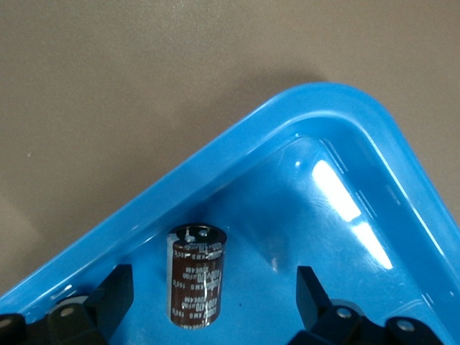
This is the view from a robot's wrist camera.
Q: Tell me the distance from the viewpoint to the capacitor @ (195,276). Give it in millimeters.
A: 133 millimeters
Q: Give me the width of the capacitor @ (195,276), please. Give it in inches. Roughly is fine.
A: 1 inch
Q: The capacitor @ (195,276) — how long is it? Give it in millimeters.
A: 52 millimeters
